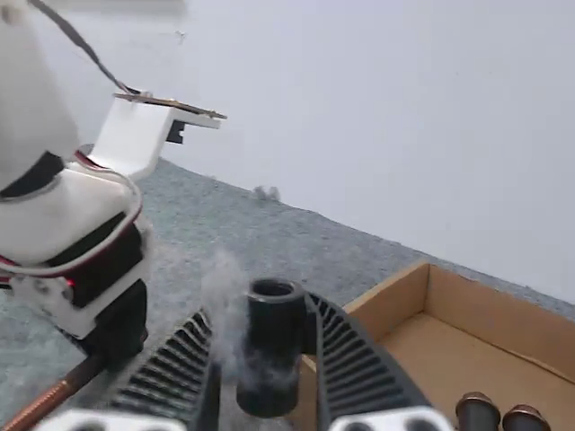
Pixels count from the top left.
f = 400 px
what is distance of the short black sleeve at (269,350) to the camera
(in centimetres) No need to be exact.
11 centimetres

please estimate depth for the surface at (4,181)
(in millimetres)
122 millimetres

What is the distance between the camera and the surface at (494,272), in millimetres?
373 millimetres

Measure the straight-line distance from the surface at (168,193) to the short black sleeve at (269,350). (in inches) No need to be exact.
16 inches

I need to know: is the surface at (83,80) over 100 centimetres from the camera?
No

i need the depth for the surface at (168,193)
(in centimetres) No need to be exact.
48 centimetres

